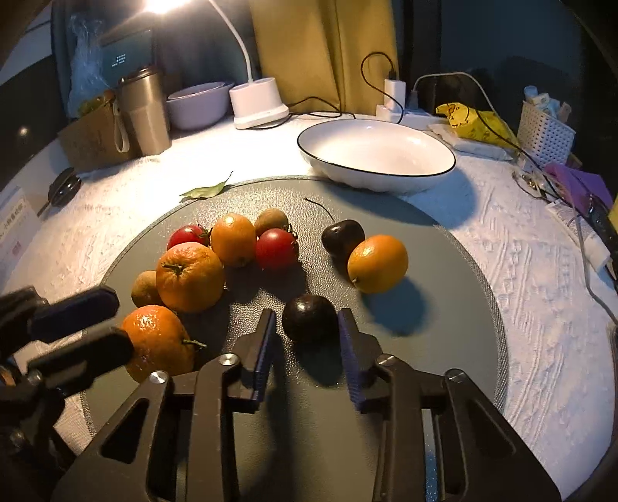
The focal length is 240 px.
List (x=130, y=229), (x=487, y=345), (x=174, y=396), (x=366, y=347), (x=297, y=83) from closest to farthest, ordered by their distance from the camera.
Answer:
1. (x=174, y=396)
2. (x=366, y=347)
3. (x=487, y=345)
4. (x=130, y=229)
5. (x=297, y=83)

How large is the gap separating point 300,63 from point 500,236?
42.7 cm

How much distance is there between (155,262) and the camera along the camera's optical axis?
0.17 metres

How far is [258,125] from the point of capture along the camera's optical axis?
14.86 inches

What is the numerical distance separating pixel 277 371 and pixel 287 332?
0.90 inches

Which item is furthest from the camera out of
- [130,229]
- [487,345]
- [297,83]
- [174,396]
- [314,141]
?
[297,83]

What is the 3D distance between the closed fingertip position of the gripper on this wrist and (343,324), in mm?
28

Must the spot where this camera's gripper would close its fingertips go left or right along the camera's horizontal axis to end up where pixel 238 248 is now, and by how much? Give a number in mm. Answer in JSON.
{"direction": "left", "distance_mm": 44}

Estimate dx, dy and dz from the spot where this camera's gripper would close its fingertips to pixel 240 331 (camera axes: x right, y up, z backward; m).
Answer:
(-0.040, -0.010, -0.001)

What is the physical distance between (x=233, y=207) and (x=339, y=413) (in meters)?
0.18

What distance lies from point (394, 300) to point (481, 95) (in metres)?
0.44

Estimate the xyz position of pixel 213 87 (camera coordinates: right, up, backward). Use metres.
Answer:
(-0.202, 0.358, -0.399)

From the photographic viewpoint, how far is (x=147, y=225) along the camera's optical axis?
0.21m

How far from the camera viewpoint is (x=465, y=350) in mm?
108

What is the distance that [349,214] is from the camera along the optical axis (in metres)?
0.19

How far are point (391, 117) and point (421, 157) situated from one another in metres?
0.14

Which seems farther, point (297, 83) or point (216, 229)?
point (297, 83)

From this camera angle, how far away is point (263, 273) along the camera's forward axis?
15.7 centimetres

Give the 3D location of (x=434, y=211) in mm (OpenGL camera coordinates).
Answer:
(118, 38, -194)

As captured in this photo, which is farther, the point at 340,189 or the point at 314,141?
the point at 314,141

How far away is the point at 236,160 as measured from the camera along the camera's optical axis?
0.934ft

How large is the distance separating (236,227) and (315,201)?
85mm

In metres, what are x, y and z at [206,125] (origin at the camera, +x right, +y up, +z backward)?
(-0.198, 0.253, -0.397)

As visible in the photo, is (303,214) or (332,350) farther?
(303,214)

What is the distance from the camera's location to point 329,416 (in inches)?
3.78

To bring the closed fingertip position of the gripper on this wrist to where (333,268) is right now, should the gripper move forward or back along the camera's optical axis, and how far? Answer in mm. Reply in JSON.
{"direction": "forward", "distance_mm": 27}

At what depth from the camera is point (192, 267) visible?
118 millimetres
